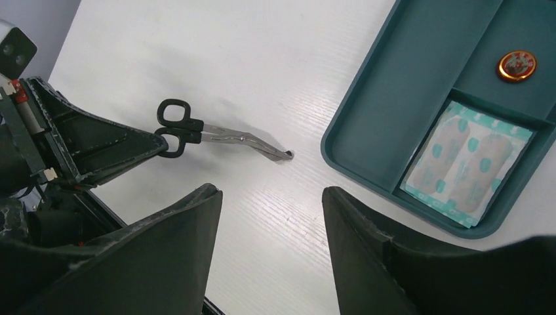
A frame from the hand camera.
the small round orange tin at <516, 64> offset from the fingertips along pointing direction:
127 mm.
fingers to the scissors forward along the tool axis:
139 mm.
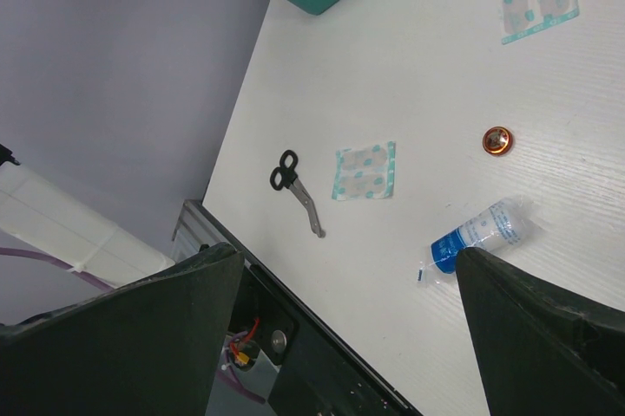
the blue-labelled tube at <479, 235> offset from the fingertips along pointing direction:
104 mm.
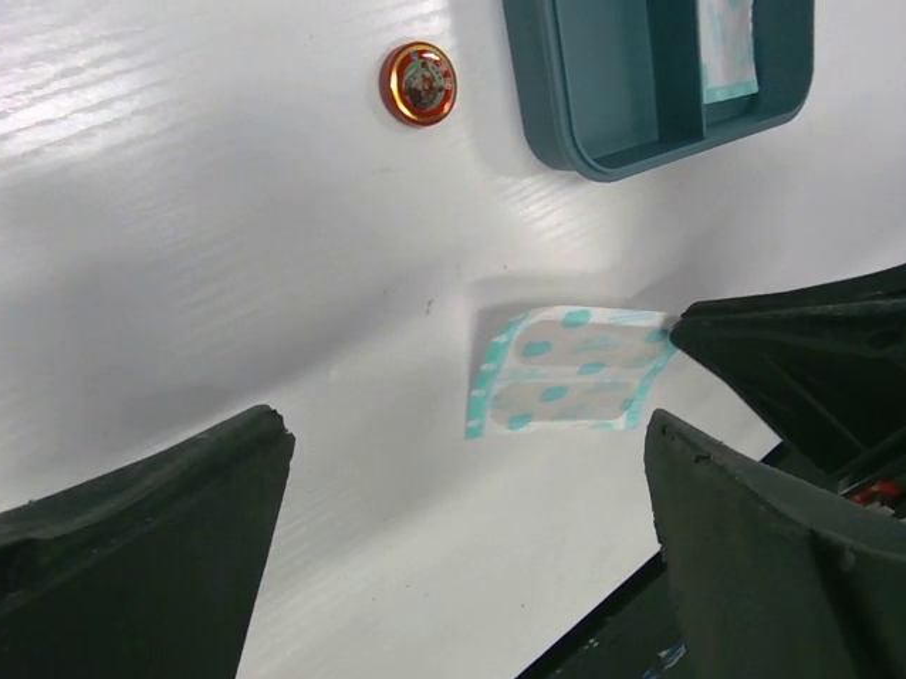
the plaster strip offset from the fingertips along pointing direction:
79 mm.
